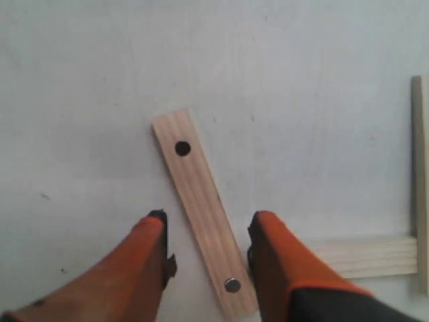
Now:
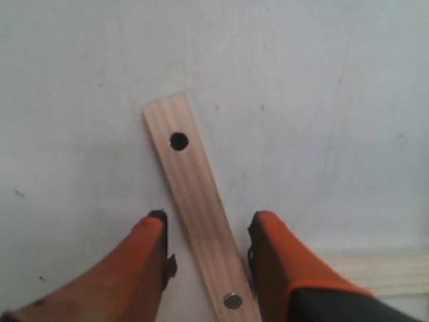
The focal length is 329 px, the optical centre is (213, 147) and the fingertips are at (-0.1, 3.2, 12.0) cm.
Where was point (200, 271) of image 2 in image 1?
[203, 259]
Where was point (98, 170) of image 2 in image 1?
[113, 175]
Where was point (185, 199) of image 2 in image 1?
[189, 198]
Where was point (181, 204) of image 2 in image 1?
[186, 202]
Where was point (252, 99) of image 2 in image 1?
[243, 112]
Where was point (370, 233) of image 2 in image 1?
[351, 222]
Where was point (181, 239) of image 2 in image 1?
[185, 232]
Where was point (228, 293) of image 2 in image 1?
[228, 278]
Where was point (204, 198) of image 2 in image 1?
[205, 196]
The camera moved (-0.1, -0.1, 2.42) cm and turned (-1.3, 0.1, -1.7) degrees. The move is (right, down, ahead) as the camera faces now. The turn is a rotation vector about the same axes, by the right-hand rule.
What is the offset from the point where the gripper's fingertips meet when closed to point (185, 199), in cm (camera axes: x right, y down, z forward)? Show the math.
Same point in image 1: (189, 198)
Lens distortion: small
With the camera's turn undone = (189, 198) rotated by (1.3, -0.1, 1.7) degrees = (187, 190)
Parallax in y = 190 - 199 = -9 px, too small to triangulate
Depth by eye ~ 13.6 cm
Right of the camera = (x - centre x) * depth / focal length = (185 - 213) * 13.6 / 329 = -1.2 cm
Down from the camera = (y - centre y) * depth / focal length = (199 - 147) * 13.6 / 329 = 2.1 cm
Offset = (right, down, depth) - fingertips = (-1.2, 2.1, 13.6) - (-0.1, 3.2, 12.0) = (-1.1, -1.1, 1.6) cm
Between the fingers? no
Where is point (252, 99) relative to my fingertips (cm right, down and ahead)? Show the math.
Same point in image 1: (243, 112)
Lens distortion: small
With the camera's turn undone = (243, 112) rotated by (1.3, -0.1, 1.7) degrees = (244, 105)
Parallax in x = 244 - 252 = -8 px, too small to triangulate
Depth by eye ~ 13.5 cm
Right of the camera = (x - centre x) * depth / focal length = (252 - 213) * 13.5 / 329 = 1.6 cm
Down from the camera = (y - centre y) * depth / focal length = (99 - 147) * 13.5 / 329 = -2.0 cm
Offset = (right, down, depth) - fingertips = (1.6, -2.0, 13.5) - (-0.1, 3.2, 12.0) = (1.7, -5.2, 1.5) cm
Between the fingers? no
